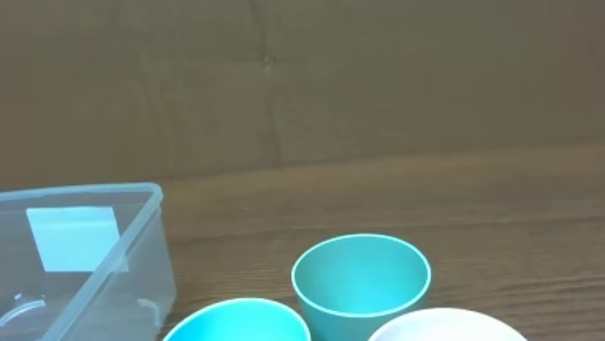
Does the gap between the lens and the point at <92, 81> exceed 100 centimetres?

No

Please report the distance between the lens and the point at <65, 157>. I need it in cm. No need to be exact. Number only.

66

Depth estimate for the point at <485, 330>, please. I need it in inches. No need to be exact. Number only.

9

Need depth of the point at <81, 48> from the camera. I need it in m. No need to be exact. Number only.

0.59

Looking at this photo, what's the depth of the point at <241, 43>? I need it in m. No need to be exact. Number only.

0.58

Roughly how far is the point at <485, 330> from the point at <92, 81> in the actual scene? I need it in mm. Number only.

534

